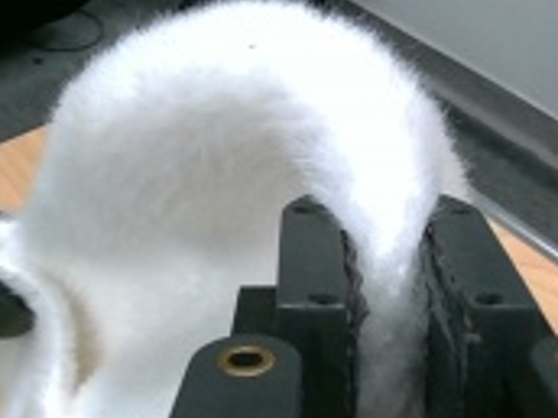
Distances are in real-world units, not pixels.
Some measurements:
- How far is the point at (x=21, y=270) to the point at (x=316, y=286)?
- The actual distance between the point at (x=21, y=270) and the point at (x=316, y=286) is close to 185 millimeters.
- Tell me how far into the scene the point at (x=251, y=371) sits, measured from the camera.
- From where the picture was taken, the point at (x=251, y=371) is about 68 millimeters away.
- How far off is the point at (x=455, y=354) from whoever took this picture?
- The distance between the lens and the point at (x=455, y=354) is 79 millimeters.
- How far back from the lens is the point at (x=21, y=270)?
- The camera is separated from the point at (x=21, y=270) by 243 millimeters.
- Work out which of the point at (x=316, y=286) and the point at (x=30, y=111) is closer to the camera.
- Of the point at (x=30, y=111) and the point at (x=316, y=286), the one nearer the lens is the point at (x=316, y=286).
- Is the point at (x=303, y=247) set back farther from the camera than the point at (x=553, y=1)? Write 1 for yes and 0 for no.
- 0
